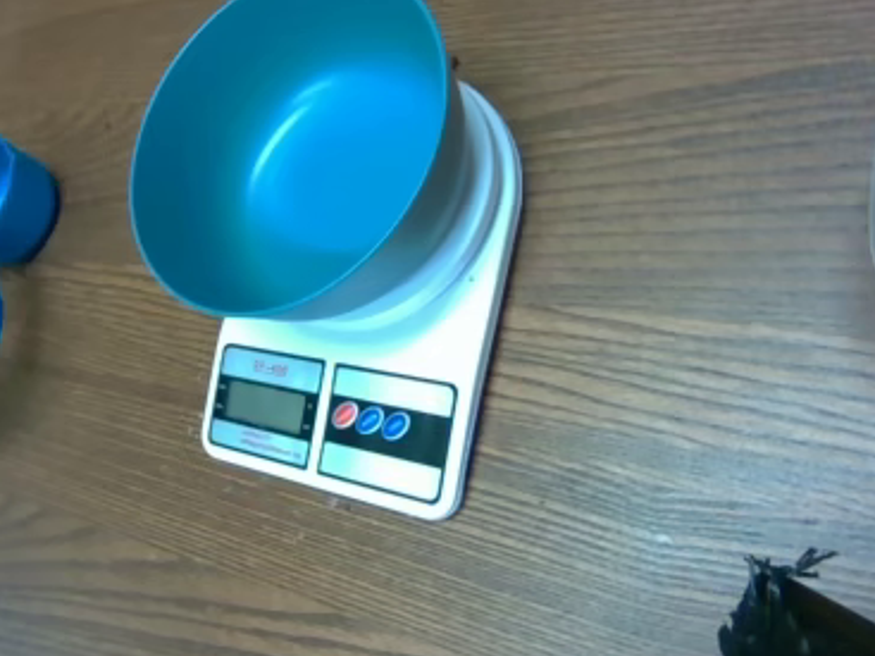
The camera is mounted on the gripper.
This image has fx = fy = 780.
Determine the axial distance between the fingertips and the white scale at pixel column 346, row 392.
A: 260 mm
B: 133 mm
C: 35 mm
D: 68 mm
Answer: A
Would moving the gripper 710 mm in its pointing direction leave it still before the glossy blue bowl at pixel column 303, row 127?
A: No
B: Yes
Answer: A
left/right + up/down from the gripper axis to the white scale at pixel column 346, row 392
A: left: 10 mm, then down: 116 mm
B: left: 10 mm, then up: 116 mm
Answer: A
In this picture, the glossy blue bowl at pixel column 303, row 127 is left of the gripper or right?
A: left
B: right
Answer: A
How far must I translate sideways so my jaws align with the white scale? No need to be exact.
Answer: Left: 10 mm.
